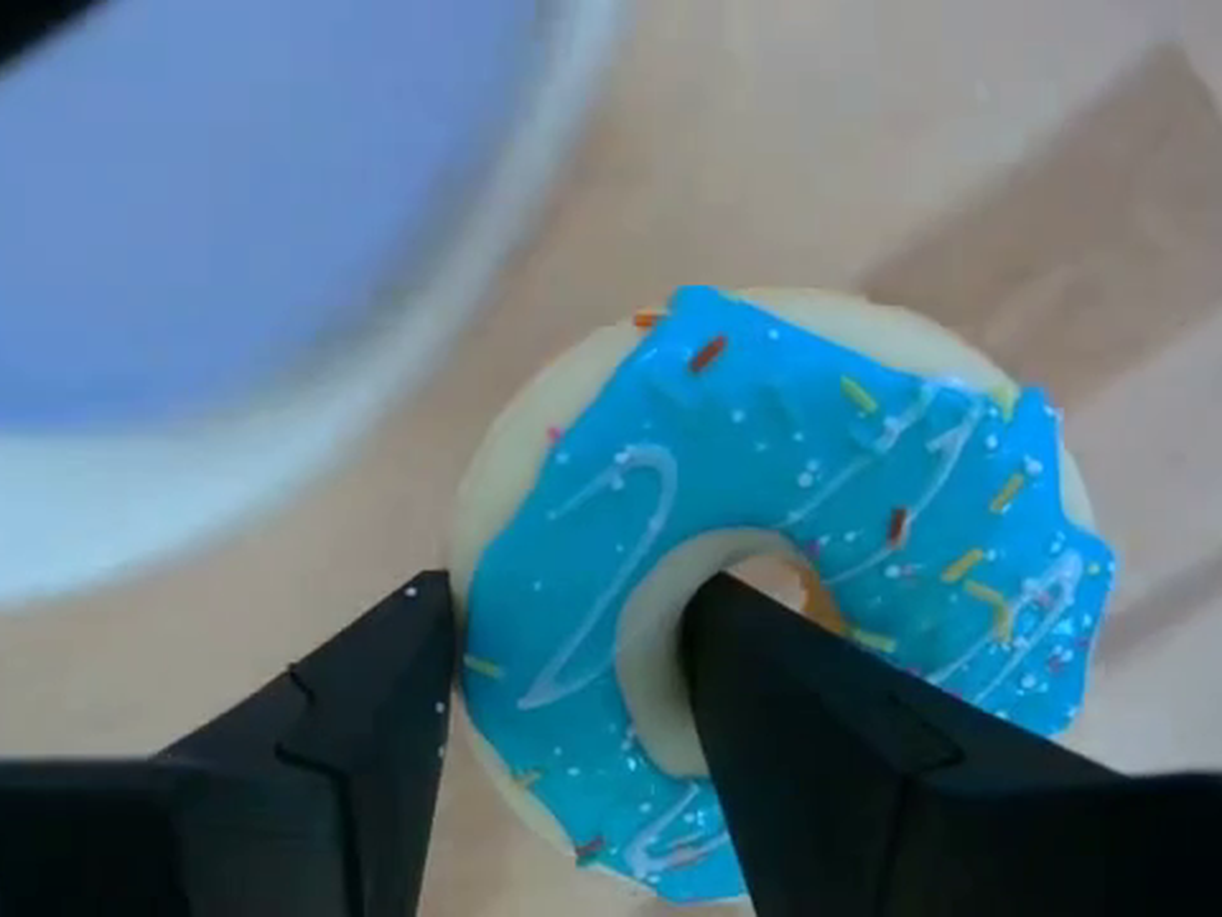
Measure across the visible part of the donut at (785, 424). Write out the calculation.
Physical size ~ 7.4 cm
Opposite edges: (470, 716), (1058, 413)
Apparent size = sqrt((1058 - 470)**2 + (716 - 413)**2) = 661 px
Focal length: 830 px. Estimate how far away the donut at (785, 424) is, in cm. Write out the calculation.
Depth = focal length * physical size / apparent size = 830 * 7.4 / 661 = 9.3 cm
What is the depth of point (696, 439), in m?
0.086
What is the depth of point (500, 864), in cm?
21.4
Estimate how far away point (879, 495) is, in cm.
8.8
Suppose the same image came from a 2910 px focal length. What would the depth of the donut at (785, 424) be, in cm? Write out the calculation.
Depth = focal length * physical size / apparent size = 2910 * 7.4 / 661 = 32.6 cm
